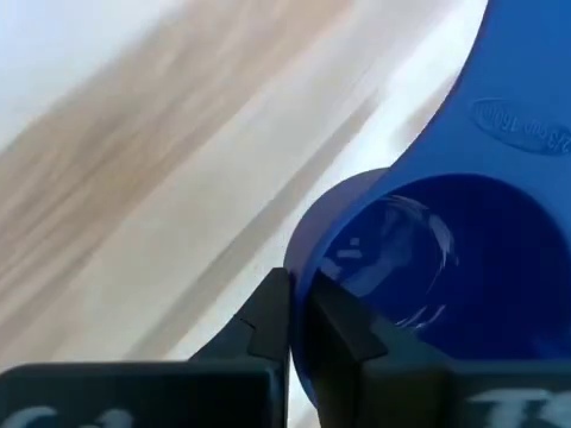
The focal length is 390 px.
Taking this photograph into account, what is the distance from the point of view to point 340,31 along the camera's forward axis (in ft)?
0.64

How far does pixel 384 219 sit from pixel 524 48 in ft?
0.18

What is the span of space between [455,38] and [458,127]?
19.0 centimetres

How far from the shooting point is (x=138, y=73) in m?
0.14

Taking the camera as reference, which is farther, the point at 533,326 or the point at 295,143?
the point at 295,143

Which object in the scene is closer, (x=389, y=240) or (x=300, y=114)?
(x=389, y=240)

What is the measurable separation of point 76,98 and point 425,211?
12.5cm

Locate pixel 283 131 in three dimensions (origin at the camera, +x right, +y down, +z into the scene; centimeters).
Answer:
(-0.1, -4.0, 18.7)

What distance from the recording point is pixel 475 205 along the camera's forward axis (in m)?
0.11

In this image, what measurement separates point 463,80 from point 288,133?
0.11 m

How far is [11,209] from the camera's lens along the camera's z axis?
12.7 cm

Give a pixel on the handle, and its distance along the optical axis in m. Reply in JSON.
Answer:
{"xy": [540, 108], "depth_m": 0.093}

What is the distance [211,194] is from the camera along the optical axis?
0.17 m

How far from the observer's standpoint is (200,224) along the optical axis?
0.563 ft

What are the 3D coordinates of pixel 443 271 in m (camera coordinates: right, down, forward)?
(0.050, 0.019, 0.127)

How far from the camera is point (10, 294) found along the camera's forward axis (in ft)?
0.43

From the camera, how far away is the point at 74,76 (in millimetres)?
130

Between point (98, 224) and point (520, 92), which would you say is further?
point (98, 224)
